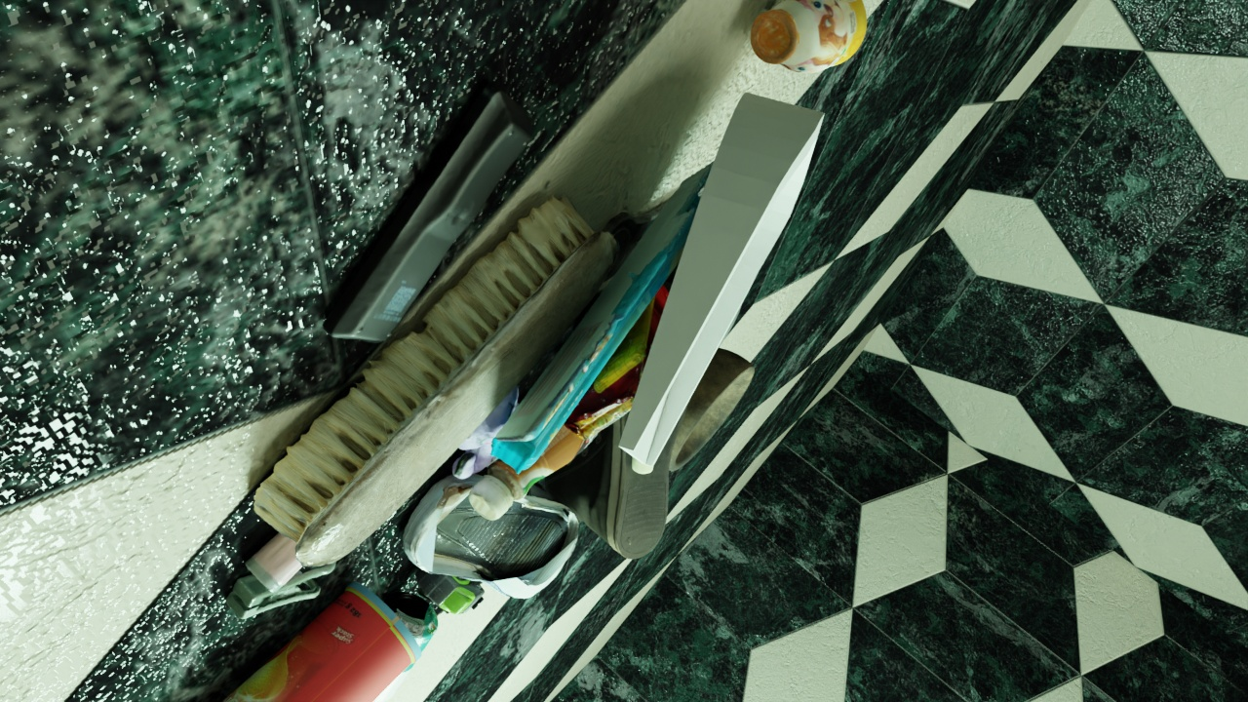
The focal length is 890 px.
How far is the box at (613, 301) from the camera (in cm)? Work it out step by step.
Edges: (708, 171), (501, 459)
True span parallel to the image plane ≈ 23.7 cm
Span in pixels = sqrt((708 - 501)^2 + (459 - 171)^2) = 355 px
Distance from the camera = focal length * true span / span in pixels = 890 * 23.7 / 355 = 59.4 cm
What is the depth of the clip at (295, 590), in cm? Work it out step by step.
Edges: (226, 602), (334, 569)
True span parallel to the image plane ≈ 7.4 cm
Span in pixels = sqrt((334 - 226)^2 + (602 - 569)^2) = 113 px
Distance from the camera = focal length * true span / span in pixels = 890 * 7.4 / 113 = 58.3 cm
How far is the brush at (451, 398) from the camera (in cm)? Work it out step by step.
Edges: (585, 221), (283, 537)
True span parallel to the image plane ≈ 26.5 cm
Span in pixels = sqrt((585 - 283)^2 + (537 - 221)^2) = 437 px
Distance from the camera = focal length * true span / span in pixels = 890 * 26.5 / 437 = 54.0 cm
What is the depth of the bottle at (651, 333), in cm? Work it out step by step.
Edges: (657, 291), (641, 474)
True span parallel to the image plane ≈ 16.8 cm
Span in pixels = sqrt((657 - 641)^2 + (474 - 291)^2) = 184 px
Distance from the camera = focal length * true span / span in pixels = 890 * 16.8 / 184 = 81.3 cm
